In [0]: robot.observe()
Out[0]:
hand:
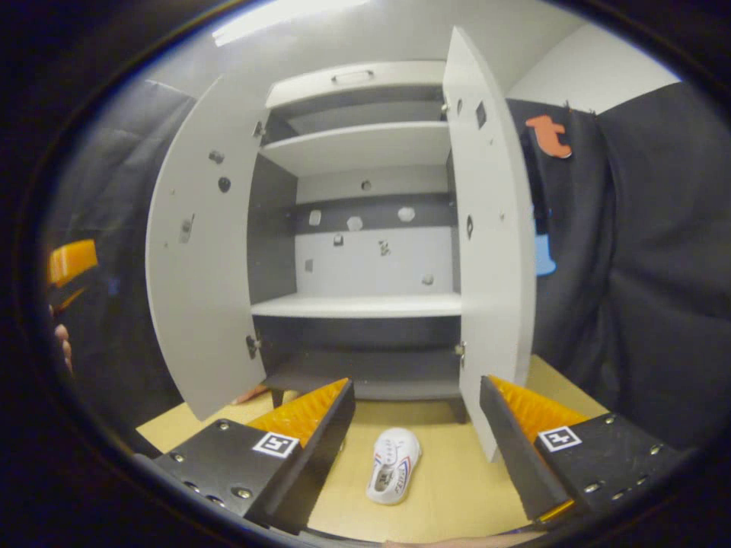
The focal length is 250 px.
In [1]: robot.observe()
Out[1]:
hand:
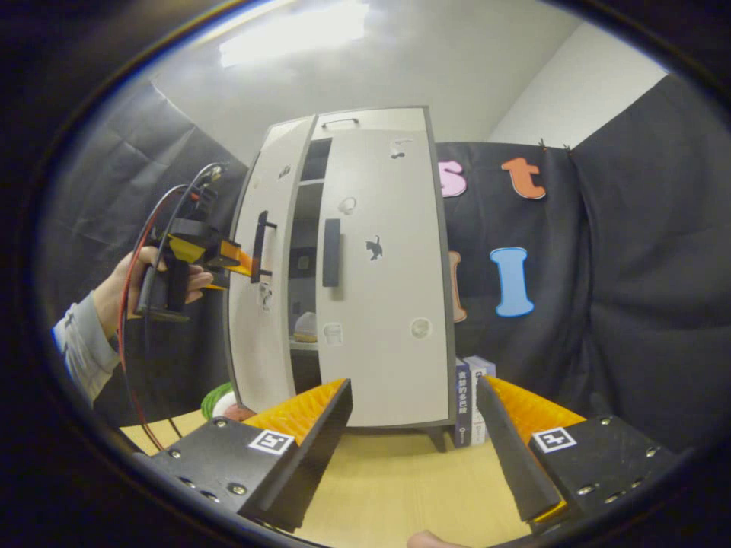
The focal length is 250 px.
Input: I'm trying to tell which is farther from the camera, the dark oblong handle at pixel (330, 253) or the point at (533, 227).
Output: The point at (533, 227)
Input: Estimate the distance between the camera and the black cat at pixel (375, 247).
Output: About 52.5cm
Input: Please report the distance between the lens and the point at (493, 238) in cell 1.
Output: About 89.4cm
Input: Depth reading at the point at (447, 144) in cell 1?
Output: About 102.9cm
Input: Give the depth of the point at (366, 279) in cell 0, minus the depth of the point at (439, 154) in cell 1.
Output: -26.4cm
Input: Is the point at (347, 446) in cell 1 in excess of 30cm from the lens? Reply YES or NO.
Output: YES
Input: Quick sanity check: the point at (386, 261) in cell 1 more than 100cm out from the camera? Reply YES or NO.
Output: NO
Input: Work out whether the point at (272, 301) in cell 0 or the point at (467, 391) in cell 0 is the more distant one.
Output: The point at (272, 301) in cell 0
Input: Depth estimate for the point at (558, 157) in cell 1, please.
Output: About 84.5cm
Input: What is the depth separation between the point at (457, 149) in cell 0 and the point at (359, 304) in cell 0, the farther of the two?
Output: About 15.2cm
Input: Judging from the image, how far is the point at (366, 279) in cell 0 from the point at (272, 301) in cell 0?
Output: About 29.8cm
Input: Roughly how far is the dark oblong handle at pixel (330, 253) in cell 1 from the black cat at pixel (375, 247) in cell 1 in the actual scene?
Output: About 9.6cm
